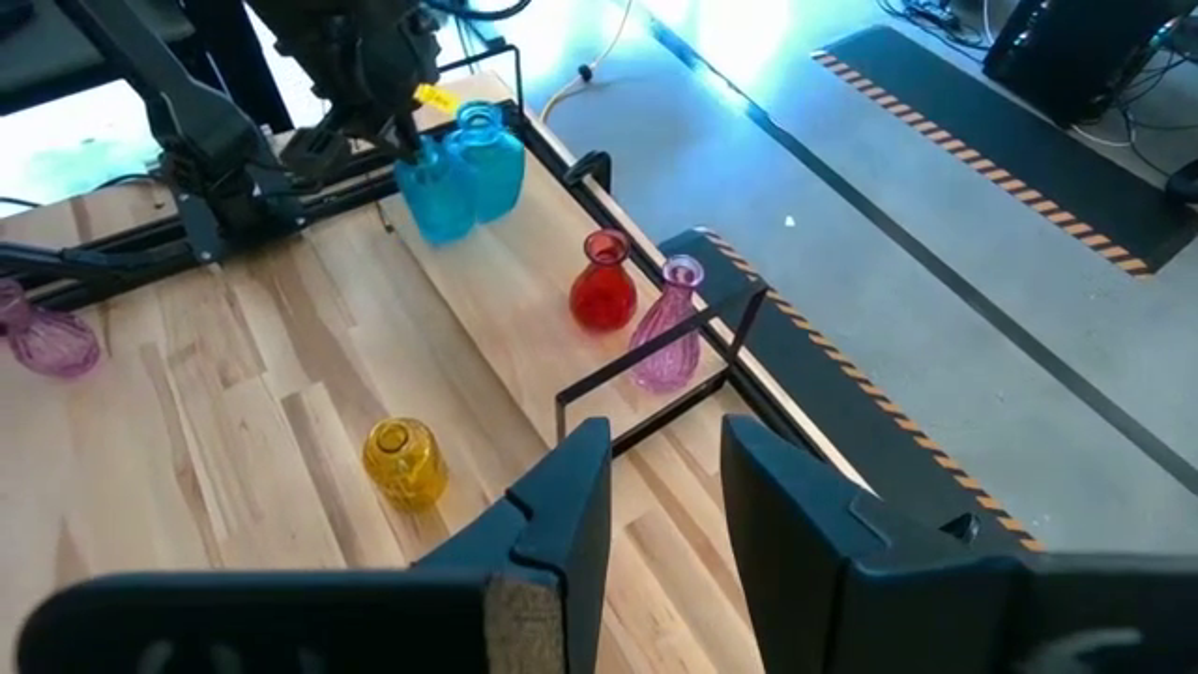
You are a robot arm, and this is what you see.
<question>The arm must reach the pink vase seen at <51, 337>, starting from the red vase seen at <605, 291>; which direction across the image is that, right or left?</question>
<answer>left</answer>
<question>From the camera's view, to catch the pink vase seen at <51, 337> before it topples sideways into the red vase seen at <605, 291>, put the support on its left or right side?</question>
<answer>right</answer>
